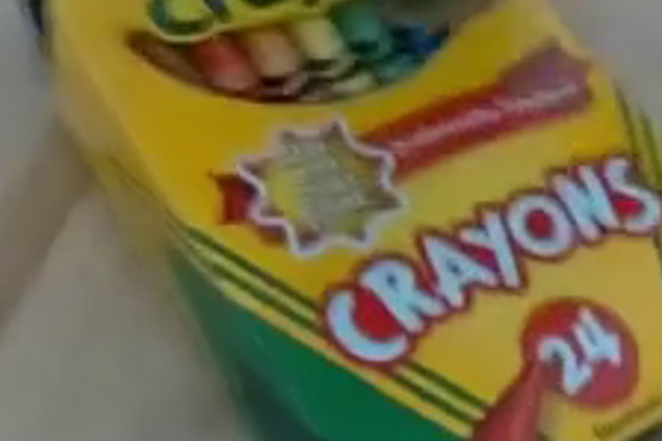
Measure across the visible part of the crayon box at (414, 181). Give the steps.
Real size ≈ 7.1 cm
Edge pixels: (193, 318), (598, 68)
Apparent size = sqrt((598 - 193)^2 + (318 - 68)^2) = 476 px
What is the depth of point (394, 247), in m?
0.125
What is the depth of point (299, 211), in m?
0.125
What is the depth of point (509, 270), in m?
0.127
